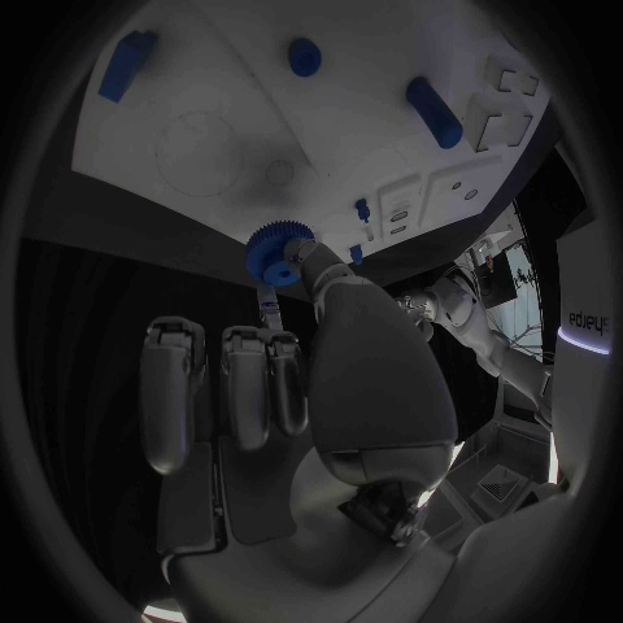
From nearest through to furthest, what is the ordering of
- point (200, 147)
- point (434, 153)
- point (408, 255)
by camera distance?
point (200, 147) < point (434, 153) < point (408, 255)

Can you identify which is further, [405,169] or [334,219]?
[334,219]

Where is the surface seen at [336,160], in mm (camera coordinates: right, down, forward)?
(23, -91, 113)

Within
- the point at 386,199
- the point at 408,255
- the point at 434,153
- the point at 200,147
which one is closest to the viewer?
the point at 200,147

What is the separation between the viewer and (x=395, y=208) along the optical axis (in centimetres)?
18.9

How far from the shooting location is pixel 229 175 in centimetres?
11.1

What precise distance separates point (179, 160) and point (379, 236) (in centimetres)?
27.7

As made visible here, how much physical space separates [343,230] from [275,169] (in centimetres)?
13.4

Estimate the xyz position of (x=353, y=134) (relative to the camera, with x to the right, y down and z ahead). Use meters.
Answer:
(0.032, -0.096, 0.094)

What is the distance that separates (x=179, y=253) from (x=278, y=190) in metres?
0.133

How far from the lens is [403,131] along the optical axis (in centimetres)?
8.9

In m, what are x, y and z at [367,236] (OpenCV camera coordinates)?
(0.089, -0.085, 0.236)

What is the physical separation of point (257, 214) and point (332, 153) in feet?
0.287

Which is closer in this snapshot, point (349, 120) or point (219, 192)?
point (349, 120)

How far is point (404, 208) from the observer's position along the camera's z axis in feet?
0.624

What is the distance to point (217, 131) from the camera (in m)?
0.078

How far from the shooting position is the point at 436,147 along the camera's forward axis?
0.109 m

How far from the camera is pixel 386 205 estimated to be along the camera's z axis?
18.2cm

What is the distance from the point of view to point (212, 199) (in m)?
0.124

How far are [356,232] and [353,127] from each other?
0.162 m

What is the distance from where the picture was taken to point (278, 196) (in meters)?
0.148

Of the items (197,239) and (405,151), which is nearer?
(405,151)

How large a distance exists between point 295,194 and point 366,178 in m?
0.071
